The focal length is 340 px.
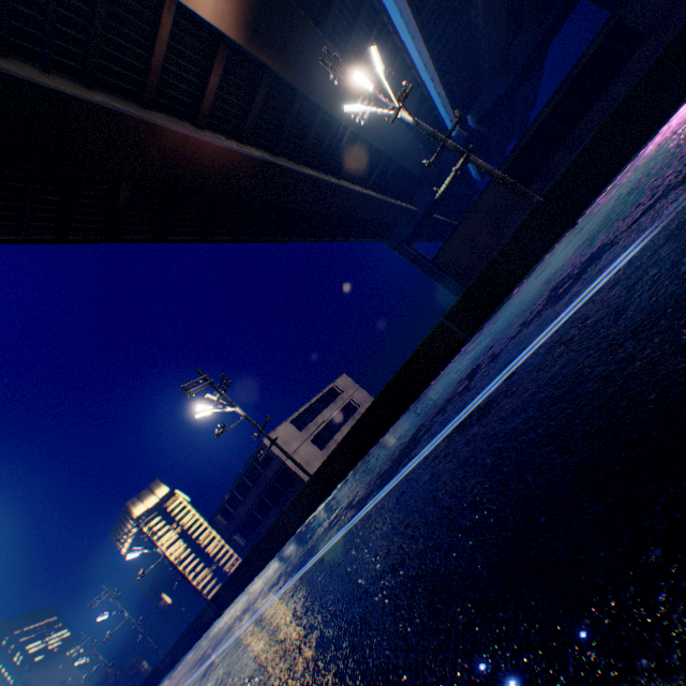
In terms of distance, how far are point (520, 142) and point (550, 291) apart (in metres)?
17.1

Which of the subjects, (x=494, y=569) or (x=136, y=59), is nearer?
(x=494, y=569)

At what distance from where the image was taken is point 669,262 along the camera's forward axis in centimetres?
322

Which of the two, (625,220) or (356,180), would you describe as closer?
(625,220)

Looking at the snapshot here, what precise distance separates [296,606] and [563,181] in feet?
43.0

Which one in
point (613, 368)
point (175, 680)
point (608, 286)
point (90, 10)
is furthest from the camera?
point (175, 680)

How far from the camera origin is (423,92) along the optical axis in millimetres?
28672

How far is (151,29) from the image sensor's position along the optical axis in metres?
11.0

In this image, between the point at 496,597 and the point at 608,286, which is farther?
the point at 608,286

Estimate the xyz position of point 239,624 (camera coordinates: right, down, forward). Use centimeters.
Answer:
(-357, 972, 1184)

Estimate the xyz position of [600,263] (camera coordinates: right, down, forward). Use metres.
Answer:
(3.88, -1.20, 5.16)

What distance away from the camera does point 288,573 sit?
1022 centimetres

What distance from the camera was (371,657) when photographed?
9.15 ft

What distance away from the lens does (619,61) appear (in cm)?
1731

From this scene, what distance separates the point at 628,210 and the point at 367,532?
7148mm

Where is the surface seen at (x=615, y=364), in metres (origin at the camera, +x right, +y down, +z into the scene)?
(2.18, 0.18, 2.75)

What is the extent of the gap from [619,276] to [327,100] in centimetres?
1786

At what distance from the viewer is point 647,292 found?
316 cm

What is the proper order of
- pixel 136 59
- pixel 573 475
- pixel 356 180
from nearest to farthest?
1. pixel 573 475
2. pixel 136 59
3. pixel 356 180

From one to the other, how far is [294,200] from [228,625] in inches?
854

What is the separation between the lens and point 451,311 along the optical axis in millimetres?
12867

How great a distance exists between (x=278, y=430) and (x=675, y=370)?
116 ft

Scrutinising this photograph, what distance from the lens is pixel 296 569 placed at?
9555 millimetres
